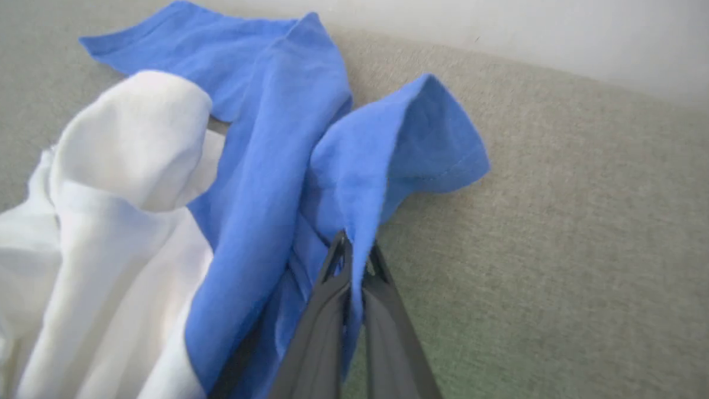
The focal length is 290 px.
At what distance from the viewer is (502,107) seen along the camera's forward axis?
19.8cm

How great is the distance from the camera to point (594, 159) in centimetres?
17.3

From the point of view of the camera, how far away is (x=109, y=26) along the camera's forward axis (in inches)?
11.53

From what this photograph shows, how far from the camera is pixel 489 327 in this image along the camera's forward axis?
0.13 m

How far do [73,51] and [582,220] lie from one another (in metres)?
0.45

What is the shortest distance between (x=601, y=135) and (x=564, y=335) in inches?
5.19

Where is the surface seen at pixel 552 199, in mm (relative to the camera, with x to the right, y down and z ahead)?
(109, 0, 160)

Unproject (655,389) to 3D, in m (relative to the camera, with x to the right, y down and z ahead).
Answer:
(0.128, 0.081, 0.115)

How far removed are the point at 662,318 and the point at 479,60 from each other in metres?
0.20

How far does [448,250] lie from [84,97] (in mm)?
304

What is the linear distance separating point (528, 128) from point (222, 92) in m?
0.21

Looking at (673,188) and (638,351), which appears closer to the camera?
(638,351)

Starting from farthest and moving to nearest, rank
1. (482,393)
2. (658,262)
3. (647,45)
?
1. (647,45)
2. (658,262)
3. (482,393)

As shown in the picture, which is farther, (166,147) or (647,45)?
(647,45)

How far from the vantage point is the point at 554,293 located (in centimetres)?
13.6

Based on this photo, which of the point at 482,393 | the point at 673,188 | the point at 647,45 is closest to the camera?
the point at 482,393

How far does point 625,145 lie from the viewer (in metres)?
0.18

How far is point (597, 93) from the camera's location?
202mm

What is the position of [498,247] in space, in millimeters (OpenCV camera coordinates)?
(73, 25, 148)

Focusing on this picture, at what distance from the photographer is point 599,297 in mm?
134

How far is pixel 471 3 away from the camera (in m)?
0.28

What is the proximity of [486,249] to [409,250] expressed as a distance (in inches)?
1.53

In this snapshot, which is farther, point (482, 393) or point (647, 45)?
point (647, 45)
